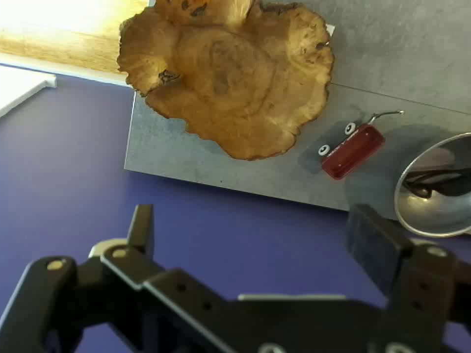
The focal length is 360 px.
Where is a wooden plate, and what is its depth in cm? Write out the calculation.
Pixel: (235, 93)
Endpoints: (121, 72), (328, 85)
Span in pixels = √((328 − 121)² + (85 − 72)²) = 207 px
True span ≈ 30.3 cm
Depth = focal length × true span ÷ span in pixels = 360 × 30.3 ÷ 207 = 52.7 cm
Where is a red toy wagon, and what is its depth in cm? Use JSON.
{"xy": [353, 151], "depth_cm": 59.1}
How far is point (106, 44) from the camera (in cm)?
124.7
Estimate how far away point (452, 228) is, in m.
0.62
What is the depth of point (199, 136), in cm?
57.3
